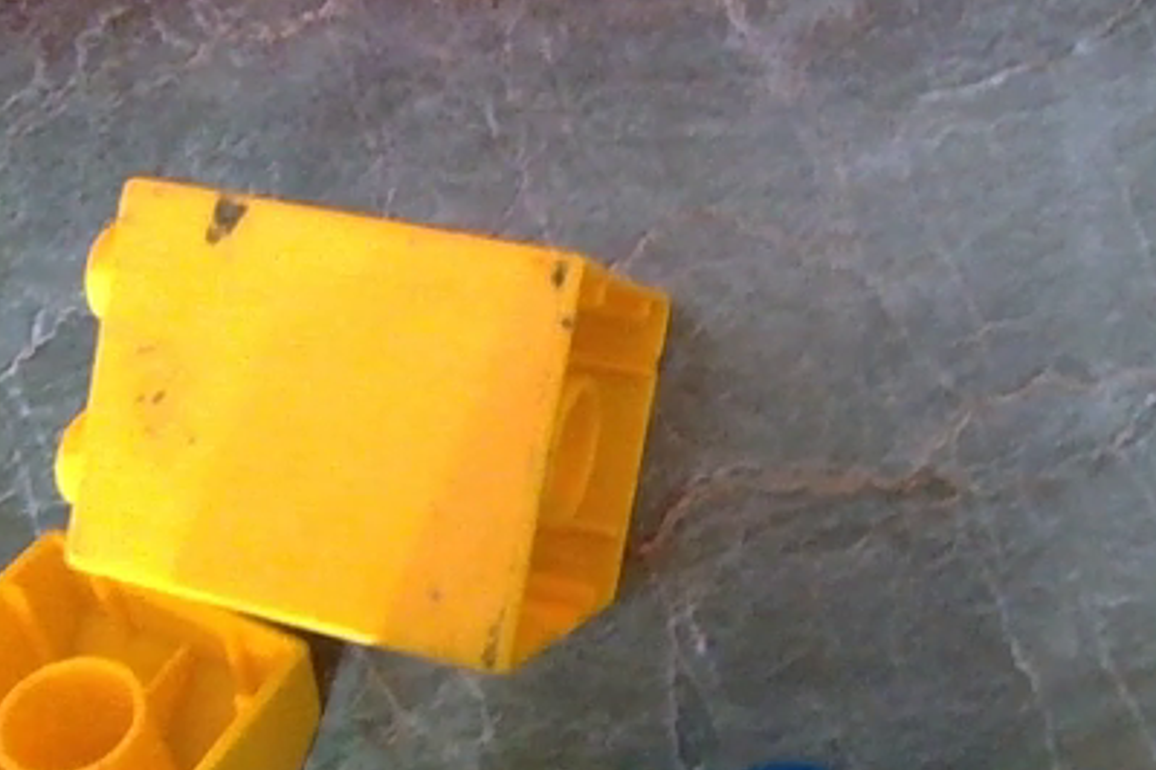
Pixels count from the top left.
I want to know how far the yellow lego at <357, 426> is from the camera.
Approx. 0.09 m.

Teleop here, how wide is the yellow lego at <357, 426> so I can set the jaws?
Approx. 0.03 m.

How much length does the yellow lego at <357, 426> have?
Approx. 0.05 m.

